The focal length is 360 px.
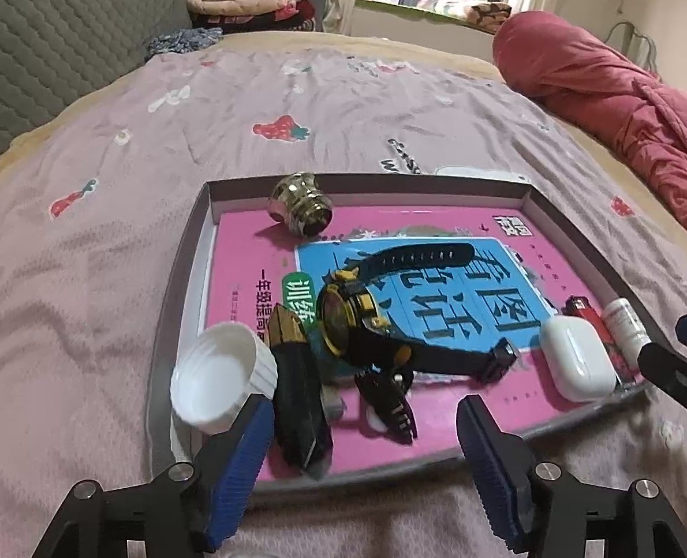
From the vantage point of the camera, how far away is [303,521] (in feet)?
0.399

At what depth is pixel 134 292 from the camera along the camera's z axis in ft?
0.677

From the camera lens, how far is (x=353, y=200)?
295 millimetres

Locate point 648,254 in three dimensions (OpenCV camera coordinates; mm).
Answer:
(377, -40, 324)

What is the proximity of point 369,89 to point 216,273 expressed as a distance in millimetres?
487

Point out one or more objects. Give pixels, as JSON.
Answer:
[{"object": "book", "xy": [450, 403]}]

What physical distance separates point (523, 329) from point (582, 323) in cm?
4.0

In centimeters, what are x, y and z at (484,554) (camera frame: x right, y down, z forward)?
(6.2, 12.3, 11.5)

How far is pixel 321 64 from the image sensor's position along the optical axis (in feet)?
2.179

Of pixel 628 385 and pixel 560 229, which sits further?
pixel 560 229

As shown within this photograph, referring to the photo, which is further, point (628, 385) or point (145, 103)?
point (145, 103)

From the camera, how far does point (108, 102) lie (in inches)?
18.33

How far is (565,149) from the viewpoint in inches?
20.42

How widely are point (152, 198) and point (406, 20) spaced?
2859 millimetres

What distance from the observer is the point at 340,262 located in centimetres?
24.2

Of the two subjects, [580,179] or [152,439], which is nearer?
[152,439]

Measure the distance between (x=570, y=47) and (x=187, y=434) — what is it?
1084 mm

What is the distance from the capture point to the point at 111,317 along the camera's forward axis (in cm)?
19.1
